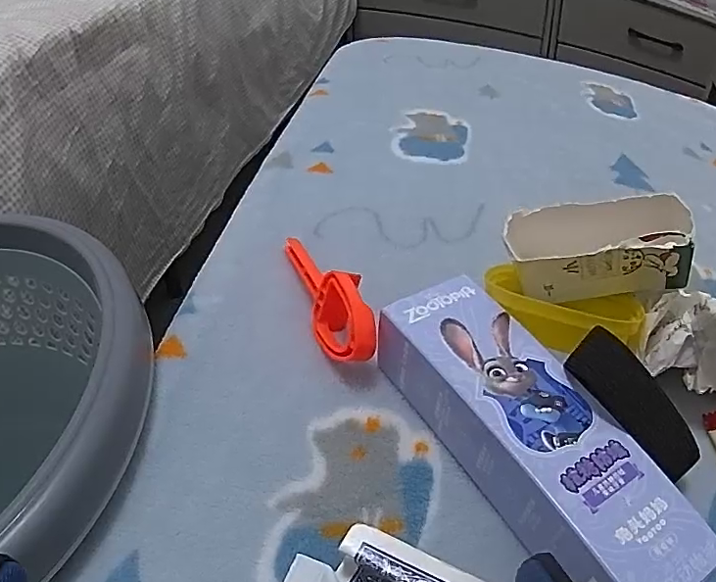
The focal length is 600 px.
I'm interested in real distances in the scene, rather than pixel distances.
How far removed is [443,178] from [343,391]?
0.608 ft

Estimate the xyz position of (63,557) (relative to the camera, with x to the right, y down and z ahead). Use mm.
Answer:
(-93, 83, 162)

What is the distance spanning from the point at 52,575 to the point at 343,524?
99 millimetres

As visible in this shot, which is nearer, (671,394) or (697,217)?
(671,394)

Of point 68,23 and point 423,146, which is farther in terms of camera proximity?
point 68,23

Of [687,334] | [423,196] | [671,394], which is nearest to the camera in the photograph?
[687,334]

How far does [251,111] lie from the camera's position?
3.100 ft

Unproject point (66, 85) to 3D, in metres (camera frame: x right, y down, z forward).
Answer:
(-0.286, -0.224, 0.544)

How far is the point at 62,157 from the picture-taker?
551 millimetres

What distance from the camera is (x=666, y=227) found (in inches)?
9.09

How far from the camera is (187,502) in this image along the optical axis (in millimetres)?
194

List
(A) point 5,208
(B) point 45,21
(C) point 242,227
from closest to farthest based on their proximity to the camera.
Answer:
(C) point 242,227 < (A) point 5,208 < (B) point 45,21

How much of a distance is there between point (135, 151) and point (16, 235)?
1.380 ft

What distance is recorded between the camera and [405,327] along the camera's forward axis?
0.223m

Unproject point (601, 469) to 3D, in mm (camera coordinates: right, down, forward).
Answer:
(80, 54, 178)

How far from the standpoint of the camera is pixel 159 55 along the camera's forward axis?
2.242 feet

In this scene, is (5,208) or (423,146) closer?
(423,146)

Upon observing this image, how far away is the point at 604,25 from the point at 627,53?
79 millimetres

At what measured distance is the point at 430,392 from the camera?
0.216 m

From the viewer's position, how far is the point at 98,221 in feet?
2.057

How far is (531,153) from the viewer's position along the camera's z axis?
0.414m

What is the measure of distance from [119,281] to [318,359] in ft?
0.302

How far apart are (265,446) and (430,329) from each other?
75 mm
